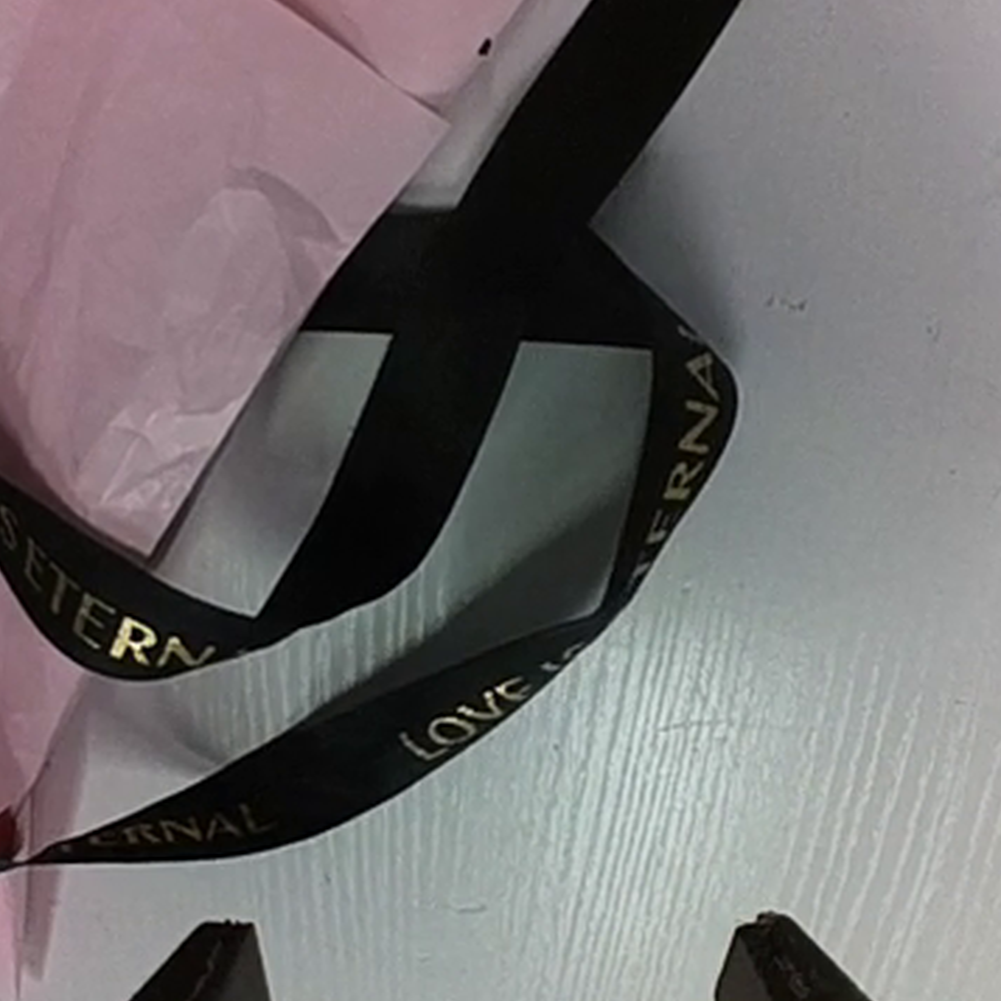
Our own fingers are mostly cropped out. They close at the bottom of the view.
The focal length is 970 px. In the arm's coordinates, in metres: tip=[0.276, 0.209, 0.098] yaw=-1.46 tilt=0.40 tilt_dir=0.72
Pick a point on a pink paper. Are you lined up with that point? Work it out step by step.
Pink paper: pixel (35, 172)
Spot straight below the gripper: (619, 665)
Error right in the image ≈ -0.103 m
Error up in the image ≈ 0.099 m
Image right, in the arm's axes = (cos(yaw), sin(yaw)) = (cos(-1.46), sin(-1.46)) = (0.111, -0.994)
Image up, in the arm's axes = (-sin(yaw), cos(yaw)) = (0.994, 0.111)
Move = error right × image right + error up × image up = -0.103 × (0.111, -0.994) + 0.099 × (0.994, 0.111) = (0.087, 0.113) m
Target = tip + move = (0.276, 0.209) + (0.087, 0.113) = (0.363, 0.322) m
Distance to move = √(0.087² + 0.113²) = 0.143 m
Lined up (within 0.02 m)? 0.143 ≥ 0.02, so no
